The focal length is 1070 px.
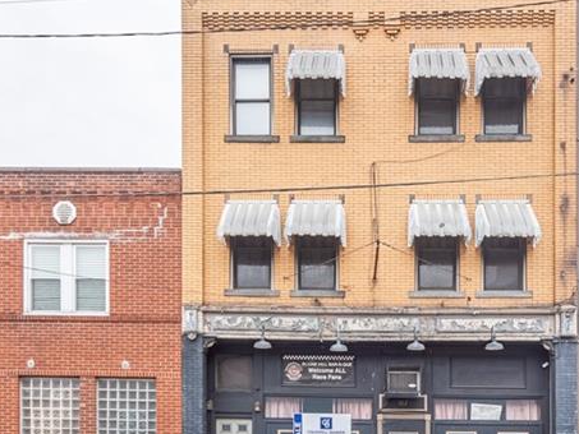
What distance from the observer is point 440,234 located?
61.7 feet

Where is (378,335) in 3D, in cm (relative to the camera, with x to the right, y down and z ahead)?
(162, 214, 1925)

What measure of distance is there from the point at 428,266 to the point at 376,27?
179 inches

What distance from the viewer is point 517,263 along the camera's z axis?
770 inches

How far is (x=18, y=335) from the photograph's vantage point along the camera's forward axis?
786 inches

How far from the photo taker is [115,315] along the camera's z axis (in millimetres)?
19851

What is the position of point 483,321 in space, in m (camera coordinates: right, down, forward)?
(3.52, 1.88, 19.13)

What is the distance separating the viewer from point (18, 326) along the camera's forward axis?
1995 centimetres

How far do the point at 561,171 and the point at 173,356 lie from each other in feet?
25.8

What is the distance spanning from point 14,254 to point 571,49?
35.9ft

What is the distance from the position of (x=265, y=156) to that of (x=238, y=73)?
5.56ft

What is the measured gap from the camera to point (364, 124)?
65.1 ft

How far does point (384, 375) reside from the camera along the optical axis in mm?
19733

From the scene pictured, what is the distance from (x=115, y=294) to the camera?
1994cm

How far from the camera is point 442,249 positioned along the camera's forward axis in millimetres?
19584

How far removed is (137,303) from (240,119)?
3922 mm

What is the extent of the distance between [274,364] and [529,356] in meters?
4.79

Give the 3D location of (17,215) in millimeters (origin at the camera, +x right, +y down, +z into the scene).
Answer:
(-5012, -23, 20264)
